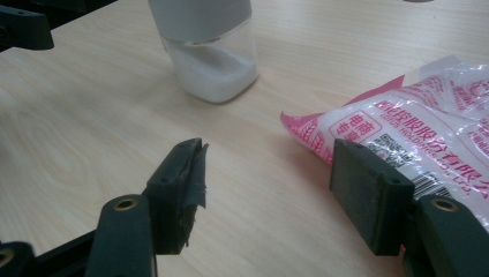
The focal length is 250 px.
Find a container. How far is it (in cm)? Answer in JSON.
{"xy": [204, 25], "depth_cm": 19.6}
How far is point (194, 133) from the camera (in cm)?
22.7
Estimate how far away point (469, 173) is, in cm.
11.0
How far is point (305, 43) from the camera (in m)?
0.31
